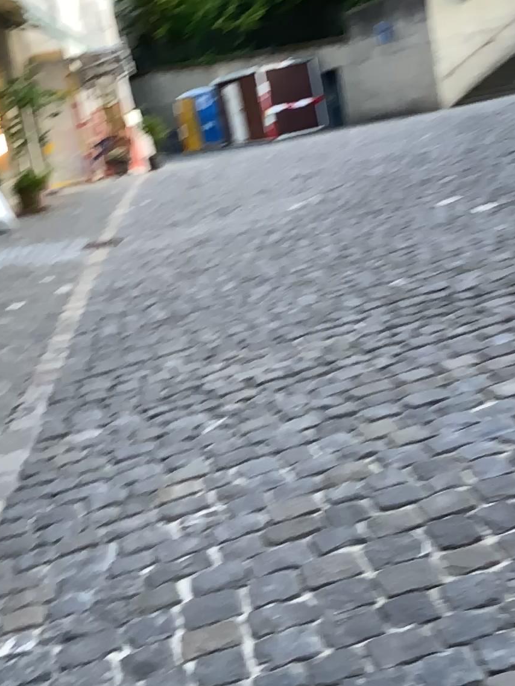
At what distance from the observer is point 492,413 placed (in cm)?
309

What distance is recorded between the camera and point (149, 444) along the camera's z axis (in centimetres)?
352

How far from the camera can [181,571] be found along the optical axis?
2.60 metres

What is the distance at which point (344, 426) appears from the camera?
10.7 ft

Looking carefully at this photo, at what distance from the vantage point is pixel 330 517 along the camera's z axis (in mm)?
2695

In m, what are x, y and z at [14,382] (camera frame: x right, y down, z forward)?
(-1.18, 0.19, 4.68)

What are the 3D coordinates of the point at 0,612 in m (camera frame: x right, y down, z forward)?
(-0.69, 0.72, 2.62)

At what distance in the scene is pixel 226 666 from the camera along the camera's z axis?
7.10 feet

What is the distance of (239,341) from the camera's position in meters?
4.56

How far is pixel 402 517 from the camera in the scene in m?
2.60

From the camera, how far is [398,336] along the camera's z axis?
406 cm

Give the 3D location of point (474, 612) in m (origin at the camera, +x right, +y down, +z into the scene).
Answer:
(0.47, 0.58, 2.14)
